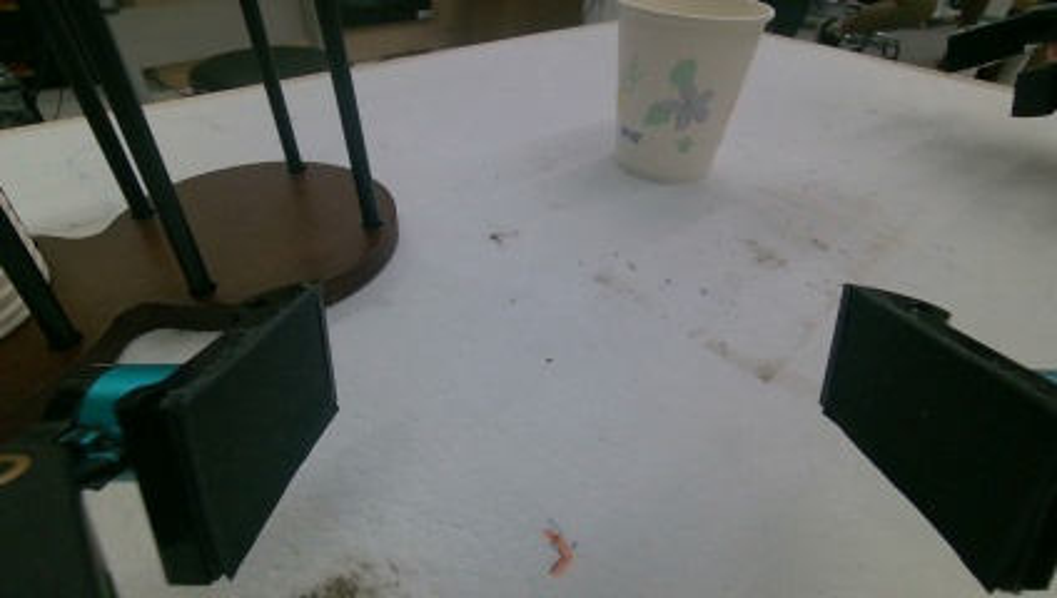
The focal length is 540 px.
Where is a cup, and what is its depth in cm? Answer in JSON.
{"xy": [689, 38], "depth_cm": 23.4}
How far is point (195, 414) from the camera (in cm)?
6.1
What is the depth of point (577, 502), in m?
0.137
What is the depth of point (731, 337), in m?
0.190
